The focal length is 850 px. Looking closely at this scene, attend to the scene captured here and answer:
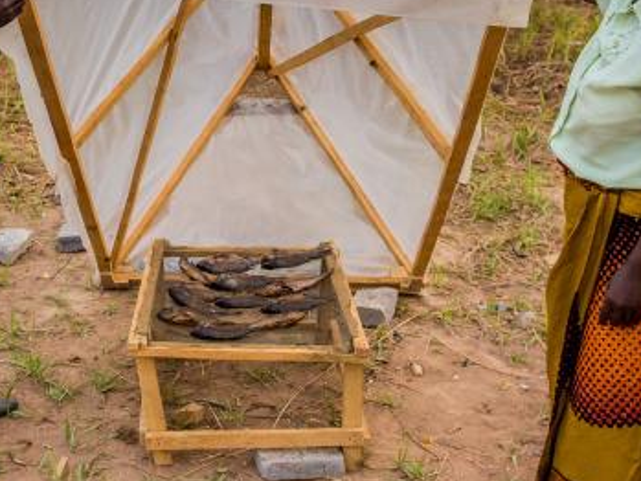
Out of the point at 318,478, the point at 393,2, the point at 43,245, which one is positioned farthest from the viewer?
the point at 43,245

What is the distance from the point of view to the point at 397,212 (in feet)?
12.5

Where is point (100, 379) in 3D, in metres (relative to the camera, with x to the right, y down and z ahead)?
(-0.84, 0.53, 3.24)

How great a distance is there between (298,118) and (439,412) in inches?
56.5

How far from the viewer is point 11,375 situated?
3.24 m

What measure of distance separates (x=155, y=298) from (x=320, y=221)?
38.8 inches

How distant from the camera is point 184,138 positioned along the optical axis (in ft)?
12.6

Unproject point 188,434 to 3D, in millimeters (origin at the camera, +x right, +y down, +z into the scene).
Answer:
(-430, 620, 2790)

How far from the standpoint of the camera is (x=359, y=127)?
12.3ft

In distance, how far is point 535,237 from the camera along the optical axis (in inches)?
174

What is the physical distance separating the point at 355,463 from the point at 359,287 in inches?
42.8

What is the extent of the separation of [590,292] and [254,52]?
205 centimetres

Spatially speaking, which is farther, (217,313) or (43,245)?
(43,245)

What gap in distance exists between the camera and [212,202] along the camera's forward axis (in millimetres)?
3852

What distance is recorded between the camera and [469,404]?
10.7 feet

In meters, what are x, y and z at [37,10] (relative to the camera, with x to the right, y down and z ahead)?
(-0.91, -0.74, 2.62)

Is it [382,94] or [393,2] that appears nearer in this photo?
[393,2]

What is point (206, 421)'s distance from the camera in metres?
3.07

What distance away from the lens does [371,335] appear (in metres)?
3.61

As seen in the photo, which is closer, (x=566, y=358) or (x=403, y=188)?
(x=566, y=358)

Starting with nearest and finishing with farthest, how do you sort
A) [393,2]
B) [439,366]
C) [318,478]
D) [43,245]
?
[393,2]
[318,478]
[439,366]
[43,245]

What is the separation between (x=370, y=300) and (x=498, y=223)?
1192 millimetres

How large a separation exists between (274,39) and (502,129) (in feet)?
7.39
